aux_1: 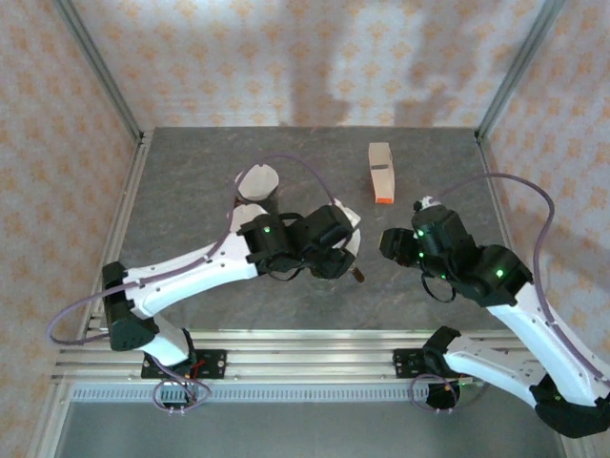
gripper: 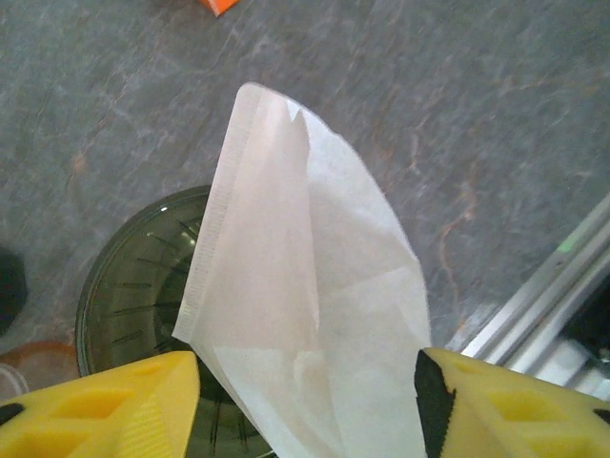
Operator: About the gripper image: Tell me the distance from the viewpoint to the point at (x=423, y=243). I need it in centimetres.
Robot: 33.1 cm
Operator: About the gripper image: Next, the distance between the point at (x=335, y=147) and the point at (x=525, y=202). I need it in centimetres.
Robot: 29.2 cm
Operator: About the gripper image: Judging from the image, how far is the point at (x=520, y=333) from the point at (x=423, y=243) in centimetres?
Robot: 11.0 cm
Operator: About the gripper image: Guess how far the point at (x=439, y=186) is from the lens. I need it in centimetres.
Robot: 34.1 cm
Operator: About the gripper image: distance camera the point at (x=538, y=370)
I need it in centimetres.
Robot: 31.1 cm
